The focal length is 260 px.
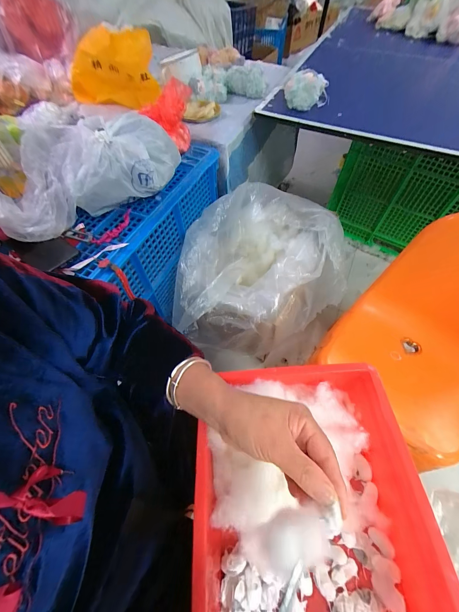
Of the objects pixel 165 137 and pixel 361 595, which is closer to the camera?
pixel 361 595

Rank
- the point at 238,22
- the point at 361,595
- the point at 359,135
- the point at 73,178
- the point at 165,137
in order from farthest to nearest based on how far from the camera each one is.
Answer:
the point at 238,22
the point at 359,135
the point at 165,137
the point at 73,178
the point at 361,595

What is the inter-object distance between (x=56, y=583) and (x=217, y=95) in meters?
1.152

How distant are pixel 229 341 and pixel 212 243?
278 mm

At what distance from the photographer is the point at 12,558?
195mm

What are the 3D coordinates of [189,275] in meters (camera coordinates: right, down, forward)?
(-0.099, -0.077, 0.651)

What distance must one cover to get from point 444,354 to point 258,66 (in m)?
1.007

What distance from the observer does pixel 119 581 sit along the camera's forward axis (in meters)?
0.315

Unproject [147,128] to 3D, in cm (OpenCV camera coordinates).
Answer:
(-16.8, -36.3, 53.1)

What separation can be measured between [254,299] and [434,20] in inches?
64.25

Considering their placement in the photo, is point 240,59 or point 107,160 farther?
point 240,59

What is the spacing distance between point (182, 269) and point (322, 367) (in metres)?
0.409

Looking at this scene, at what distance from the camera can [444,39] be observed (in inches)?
47.93

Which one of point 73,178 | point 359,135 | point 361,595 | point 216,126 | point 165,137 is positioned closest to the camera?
point 361,595

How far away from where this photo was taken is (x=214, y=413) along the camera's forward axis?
261 mm

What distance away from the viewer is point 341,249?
0.767 metres

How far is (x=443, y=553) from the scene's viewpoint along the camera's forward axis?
0.292 m

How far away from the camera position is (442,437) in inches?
20.54

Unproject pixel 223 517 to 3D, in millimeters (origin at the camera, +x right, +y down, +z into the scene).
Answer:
(-7, 234, 286)

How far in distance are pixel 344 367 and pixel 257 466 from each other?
0.172m

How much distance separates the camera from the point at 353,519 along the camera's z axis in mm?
317

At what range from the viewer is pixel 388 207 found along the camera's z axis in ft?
3.530
